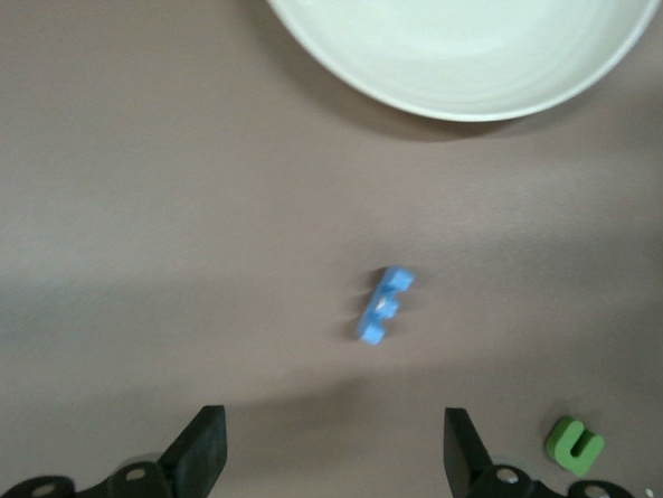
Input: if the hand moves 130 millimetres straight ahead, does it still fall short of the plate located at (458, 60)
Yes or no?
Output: no
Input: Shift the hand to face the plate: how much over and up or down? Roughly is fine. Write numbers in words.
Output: right by fifty-eight millimetres, up by one hundred sixty-one millimetres
